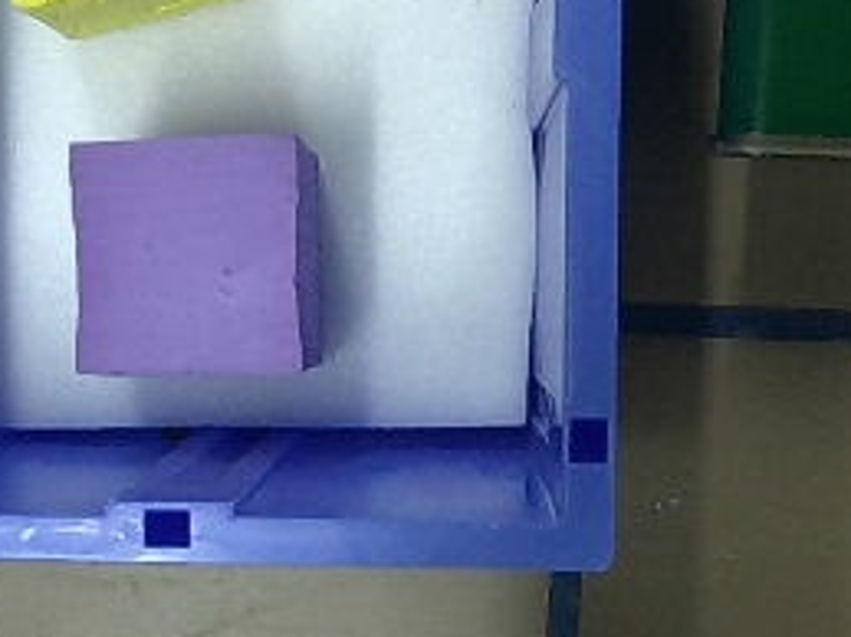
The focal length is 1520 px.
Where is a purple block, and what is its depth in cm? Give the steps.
Location: (198, 231)
Edge pixels: (193, 140), (198, 373)
Size in the image = √((198 − 193)² + (373 − 140)²) = 233 px
Actual size ≈ 5.9 cm
Depth = focal length × actual size / size in the image = 1520 × 5.9 / 233 = 38.5 cm
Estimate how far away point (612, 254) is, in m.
0.336
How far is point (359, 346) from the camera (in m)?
0.441
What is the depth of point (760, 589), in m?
0.477
